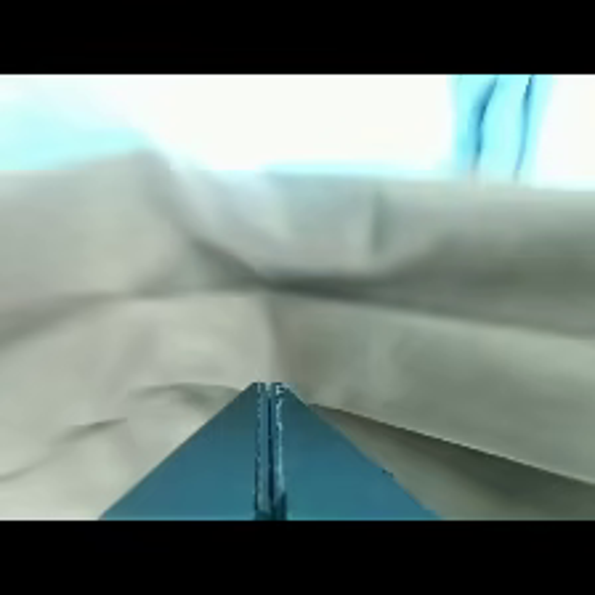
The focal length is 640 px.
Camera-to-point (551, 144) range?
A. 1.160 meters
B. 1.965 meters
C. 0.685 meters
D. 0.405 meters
D. 0.405 meters

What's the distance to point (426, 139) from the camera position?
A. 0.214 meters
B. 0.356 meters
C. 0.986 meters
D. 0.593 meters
B. 0.356 meters

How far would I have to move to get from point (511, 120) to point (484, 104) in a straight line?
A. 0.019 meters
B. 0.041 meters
A. 0.019 meters

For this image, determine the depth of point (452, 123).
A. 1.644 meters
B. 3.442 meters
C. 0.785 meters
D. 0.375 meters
D. 0.375 meters

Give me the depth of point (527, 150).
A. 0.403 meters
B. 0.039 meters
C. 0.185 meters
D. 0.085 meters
A. 0.403 meters

